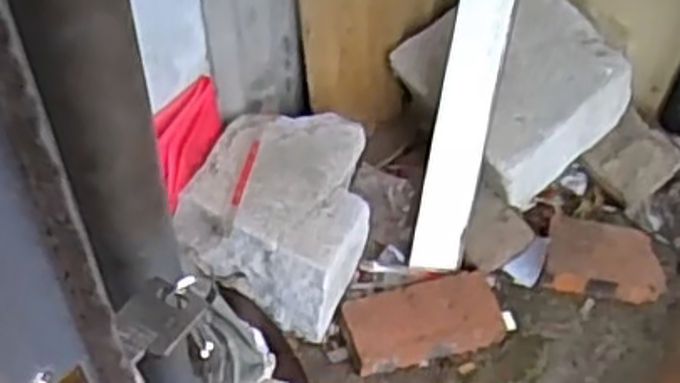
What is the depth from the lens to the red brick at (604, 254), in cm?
138.1
